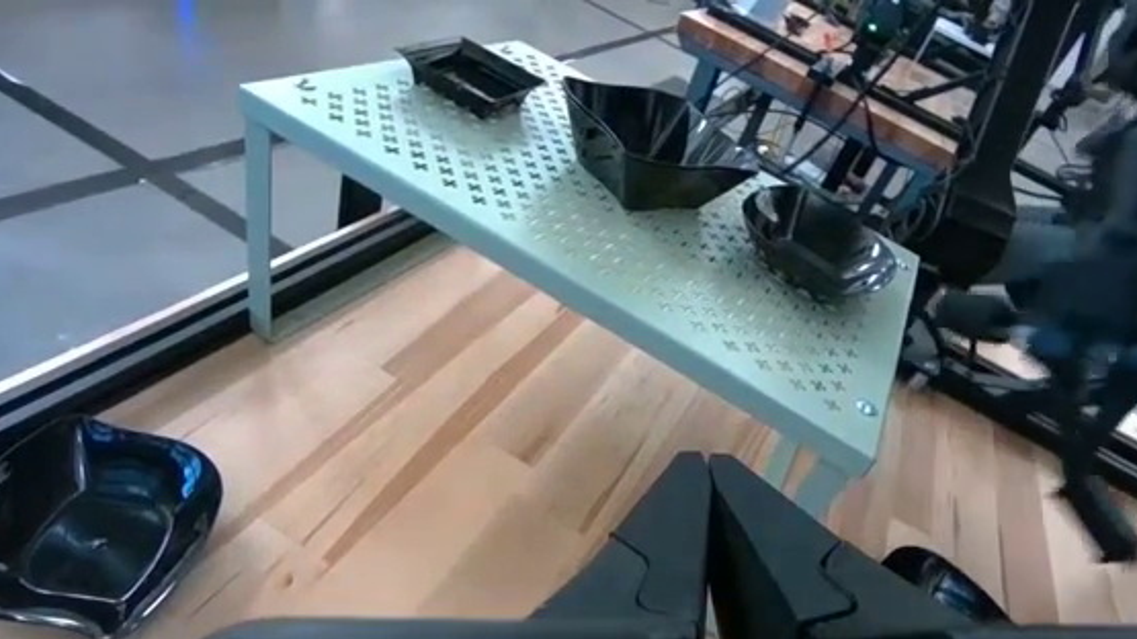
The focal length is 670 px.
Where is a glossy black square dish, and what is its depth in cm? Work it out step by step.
Pixel: (638, 115)
Opposite edges: (574, 140), (757, 165)
Size in pixels = √((757 - 574)² + (165 - 140)²) = 185 px
Physical size ≈ 10.0 cm
Distance from the camera = focal length × physical size / size in pixels = 670 × 10.0 / 185 = 36.2 cm
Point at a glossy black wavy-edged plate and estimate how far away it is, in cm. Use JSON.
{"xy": [105, 490], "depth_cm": 28.4}
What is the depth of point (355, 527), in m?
0.33
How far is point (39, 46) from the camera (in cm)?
208.6
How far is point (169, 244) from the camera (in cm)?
164.5
